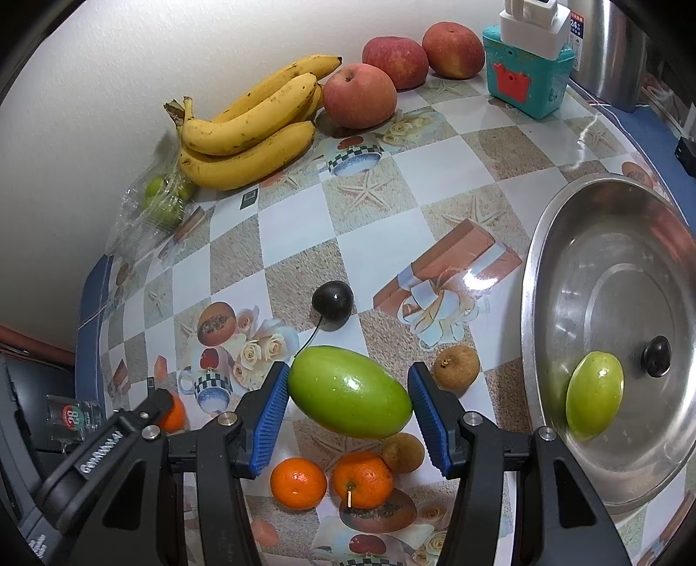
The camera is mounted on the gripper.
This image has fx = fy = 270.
distance from camera to the surface at (310,215)? [mm] Roughly is fine.
214

distance from camera to the surface at (172,178)? [mm] Roughly is fine.
245

distance from camera to the surface at (219,387)? [mm] Roughly is fine.
204

distance from camera to the surface at (174,353)? [mm] Roughly is fine.
235

distance from camera to the surface at (546,368)? [mm] Roughly is fine.
122

distance from camera to the surface at (292,108)? [mm] Roughly is fine.
206

